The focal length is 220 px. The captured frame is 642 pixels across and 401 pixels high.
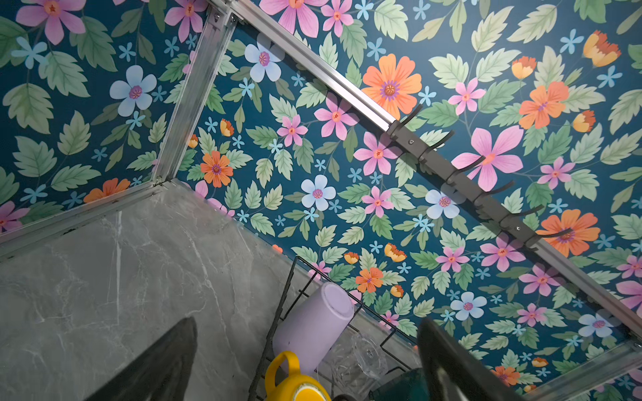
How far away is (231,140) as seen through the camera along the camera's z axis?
0.550m

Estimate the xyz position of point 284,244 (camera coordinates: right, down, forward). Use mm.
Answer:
(-67, 108, 620)

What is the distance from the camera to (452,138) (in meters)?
0.475

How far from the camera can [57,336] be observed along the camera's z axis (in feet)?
0.823

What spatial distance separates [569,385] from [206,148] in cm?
113.4

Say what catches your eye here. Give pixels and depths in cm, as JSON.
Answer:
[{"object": "yellow mug", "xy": [299, 388], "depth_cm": 23.9}]

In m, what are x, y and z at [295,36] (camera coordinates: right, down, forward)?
(-0.026, -0.319, 0.457)

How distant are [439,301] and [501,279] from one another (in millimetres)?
157

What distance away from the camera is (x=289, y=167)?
1.808 ft

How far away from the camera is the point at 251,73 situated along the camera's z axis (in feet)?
1.624

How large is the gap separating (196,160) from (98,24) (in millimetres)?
308

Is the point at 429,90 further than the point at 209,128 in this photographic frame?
No

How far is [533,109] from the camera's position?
0.435m

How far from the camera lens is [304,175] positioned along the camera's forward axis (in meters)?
0.554

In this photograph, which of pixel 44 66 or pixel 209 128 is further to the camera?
pixel 209 128

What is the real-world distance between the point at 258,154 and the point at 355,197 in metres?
0.259

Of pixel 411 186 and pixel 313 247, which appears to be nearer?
pixel 411 186

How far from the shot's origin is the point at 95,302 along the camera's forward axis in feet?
0.964
